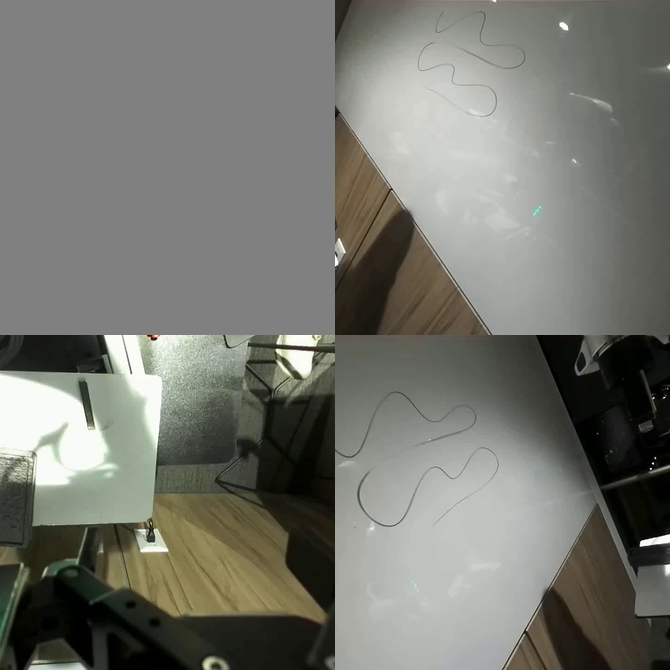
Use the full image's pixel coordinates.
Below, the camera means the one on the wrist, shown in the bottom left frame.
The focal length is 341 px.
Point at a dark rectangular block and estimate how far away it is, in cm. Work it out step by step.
Position in the image: (11, 498)
Edges: (10, 546), (13, 451)
Apparent size = √((13 - 10)² + (546 - 451)²) = 95 px
Real size ≈ 12.2 cm
Distance from the camera = focal length × real size / apparent size = 341 × 12.2 / 95 = 43.8 cm
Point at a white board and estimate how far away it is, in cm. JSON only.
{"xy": [117, 498], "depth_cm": 46.2}
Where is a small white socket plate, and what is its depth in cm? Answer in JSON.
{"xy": [158, 546], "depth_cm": 97.5}
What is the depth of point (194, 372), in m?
0.49
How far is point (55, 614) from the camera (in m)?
0.11
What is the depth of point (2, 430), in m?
0.41
